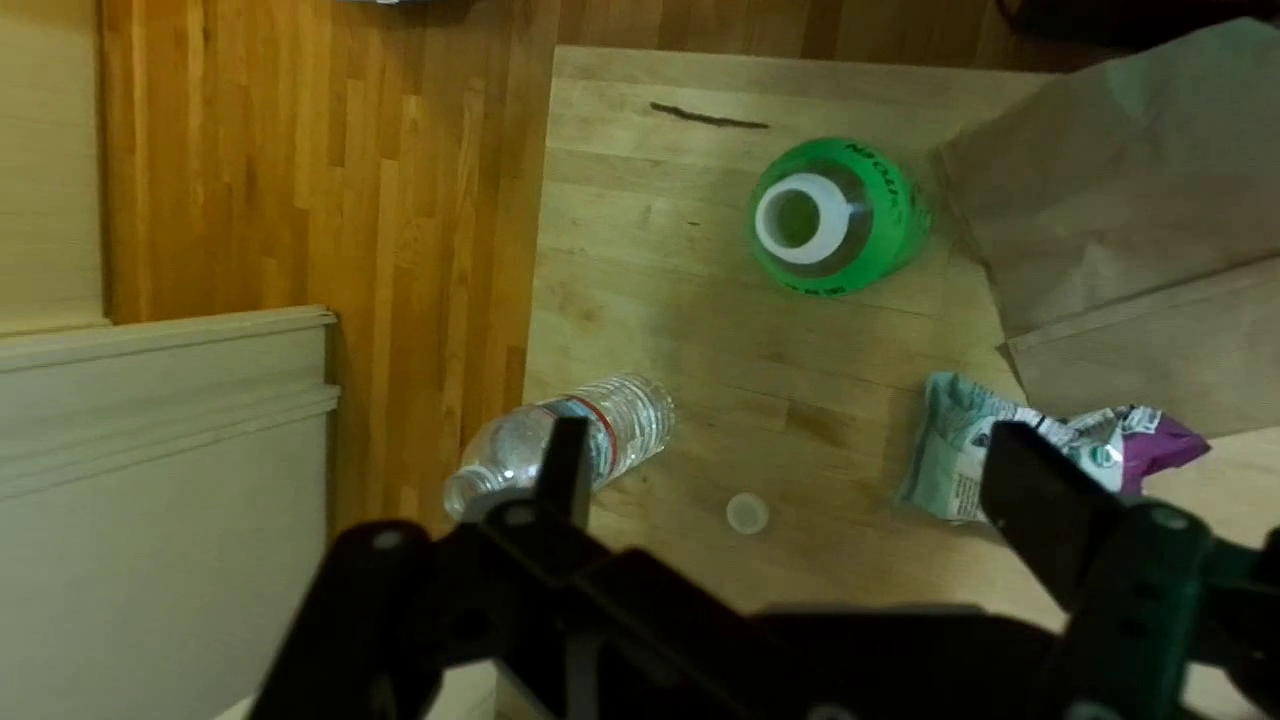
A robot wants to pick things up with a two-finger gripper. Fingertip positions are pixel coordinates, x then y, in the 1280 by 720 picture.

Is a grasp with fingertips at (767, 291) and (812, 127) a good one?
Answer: Yes

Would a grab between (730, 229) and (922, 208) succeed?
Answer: Yes

